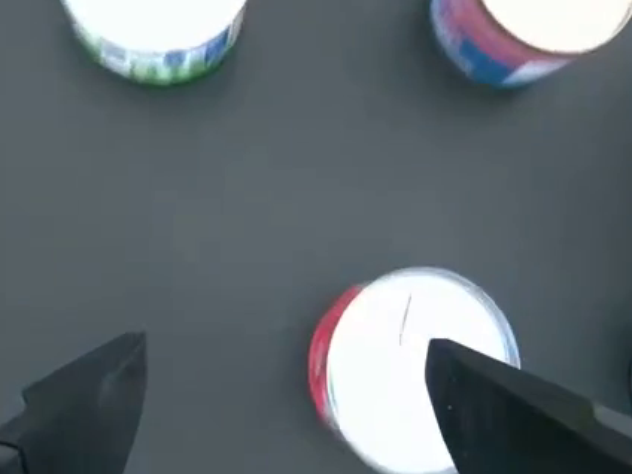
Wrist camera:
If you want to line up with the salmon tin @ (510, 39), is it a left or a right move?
Right
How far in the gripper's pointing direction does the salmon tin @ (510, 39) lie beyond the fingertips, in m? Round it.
0.14 m
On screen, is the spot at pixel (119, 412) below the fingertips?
Yes
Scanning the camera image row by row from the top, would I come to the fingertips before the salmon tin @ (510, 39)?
No
